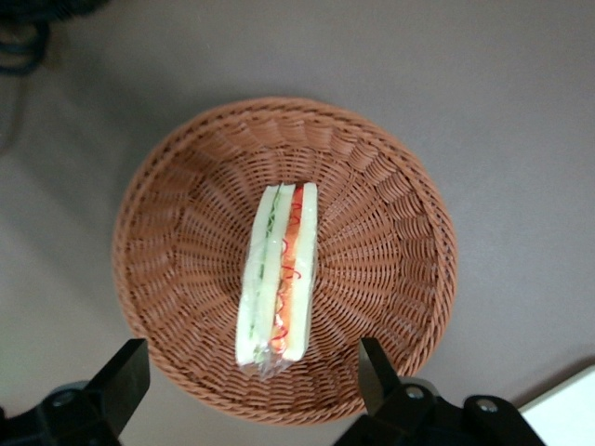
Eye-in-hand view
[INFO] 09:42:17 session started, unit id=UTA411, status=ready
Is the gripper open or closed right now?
It's open.
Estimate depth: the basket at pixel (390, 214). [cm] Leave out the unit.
33.1
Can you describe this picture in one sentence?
A wrapped sandwich with a white bread look and green and orange-red filling lies in a round woven basket on a grey surface, with two black gripper fingers at the bottom of the view.
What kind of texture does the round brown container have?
It has a woven, wicker-like texture.
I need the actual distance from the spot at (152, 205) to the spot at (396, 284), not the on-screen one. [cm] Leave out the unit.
23.7
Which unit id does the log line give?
The unit id in the log line is UTA411.
